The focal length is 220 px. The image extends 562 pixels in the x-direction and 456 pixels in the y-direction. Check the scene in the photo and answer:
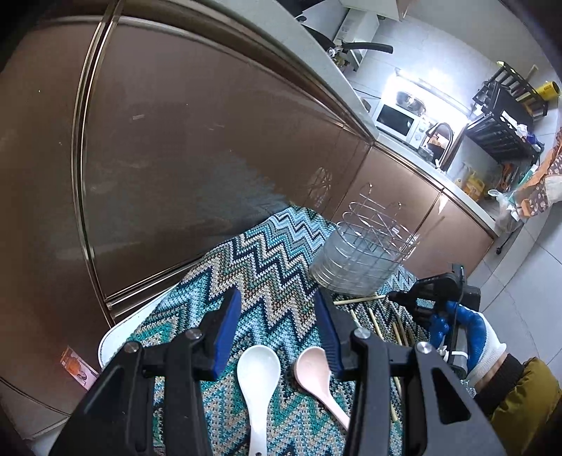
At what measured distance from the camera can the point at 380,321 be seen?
31.8cm

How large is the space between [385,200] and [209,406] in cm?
114.7

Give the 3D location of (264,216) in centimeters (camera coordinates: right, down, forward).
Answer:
(-2.9, -4.2, 45.7)

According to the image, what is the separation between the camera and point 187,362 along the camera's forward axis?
60mm

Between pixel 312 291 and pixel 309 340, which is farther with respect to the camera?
pixel 312 291

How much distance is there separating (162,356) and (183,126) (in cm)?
19.3

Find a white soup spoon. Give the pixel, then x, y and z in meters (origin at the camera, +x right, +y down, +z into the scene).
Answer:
[258, 379], at (-0.019, 0.137, 0.173)

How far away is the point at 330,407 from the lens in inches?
6.57

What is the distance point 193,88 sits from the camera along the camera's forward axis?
0.499ft

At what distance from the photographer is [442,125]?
0.941 m

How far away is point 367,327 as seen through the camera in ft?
0.977

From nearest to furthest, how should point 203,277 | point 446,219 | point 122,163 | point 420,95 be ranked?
point 122,163 < point 203,277 < point 446,219 < point 420,95

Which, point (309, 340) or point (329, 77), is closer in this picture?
point (309, 340)

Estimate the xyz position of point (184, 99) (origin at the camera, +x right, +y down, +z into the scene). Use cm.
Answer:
(-8.5, -12.4, 15.3)

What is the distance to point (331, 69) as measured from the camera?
281 millimetres

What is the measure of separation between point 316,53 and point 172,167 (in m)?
0.257

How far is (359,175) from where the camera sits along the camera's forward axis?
107.0 centimetres

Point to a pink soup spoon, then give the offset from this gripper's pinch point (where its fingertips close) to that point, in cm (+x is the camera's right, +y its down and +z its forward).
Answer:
(317, 371), offset (4.2, 11.2, 6.6)

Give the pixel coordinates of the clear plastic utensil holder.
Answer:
(365, 259)

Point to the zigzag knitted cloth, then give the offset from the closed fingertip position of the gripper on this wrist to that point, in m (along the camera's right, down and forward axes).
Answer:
(274, 252), offset (-0.006, -0.008, 0.235)

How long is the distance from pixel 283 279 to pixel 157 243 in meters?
0.186
